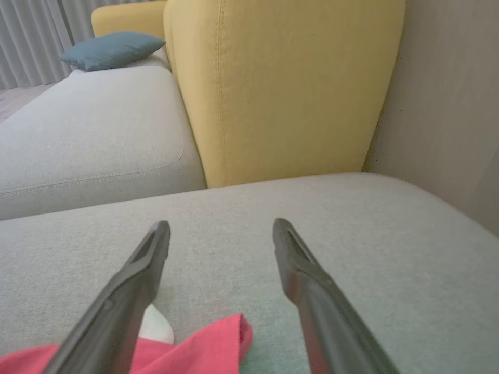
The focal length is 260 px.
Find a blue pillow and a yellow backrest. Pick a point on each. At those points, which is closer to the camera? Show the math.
Blue pillow: at (107, 52), depth ≈ 131.2 cm
Yellow backrest: at (283, 63), depth ≈ 35.0 cm
Comparison: 35.0 < 131.2
Closer: yellow backrest
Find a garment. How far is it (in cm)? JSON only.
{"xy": [213, 349], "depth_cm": 14.1}
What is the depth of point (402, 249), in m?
0.239
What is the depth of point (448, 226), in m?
0.270
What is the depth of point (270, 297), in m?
0.200
